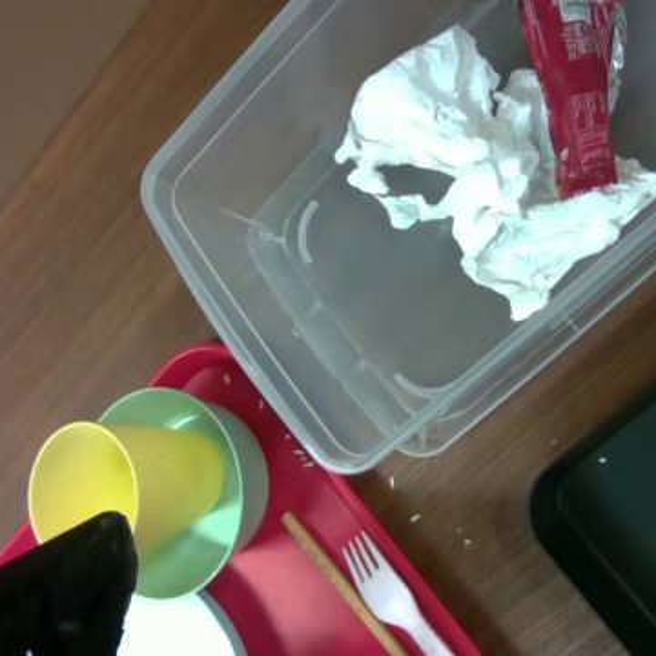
Q1. Which horizontal and vertical shift centers the end effector on the white tissue (inches)?
A1. Slide 0.1 in to the right and 1.6 in up.

Q2. How should I move, left or right, to get my gripper in line with the black tray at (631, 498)?
A2. Right, I think.

Q3. How far into the scene is the red wrapper, counting from the camera (inches)?
A3. It's roughly 11.7 in from the lens.

Q4. Figure out whether the red wrapper lies left or right of the hand.
A4. Right, judging by the image.

Q5. how far till the fingertips are even with the white tissue
Measure in inches.
A5. Approx. 9.0 in.

Q6. According to the camera on the gripper, do we move up or down to point at the red wrapper?
A6. Move up in the image.

